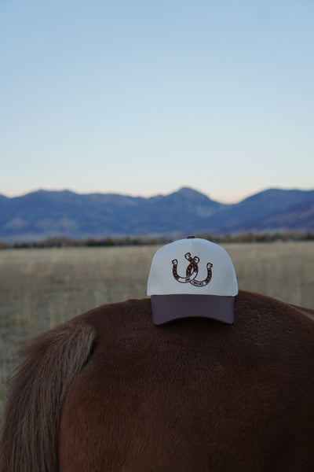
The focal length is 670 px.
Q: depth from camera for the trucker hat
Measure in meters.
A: 1.35 m
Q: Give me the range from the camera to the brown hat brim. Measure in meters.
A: 1.33 m
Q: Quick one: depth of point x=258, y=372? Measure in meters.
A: 1.25 m
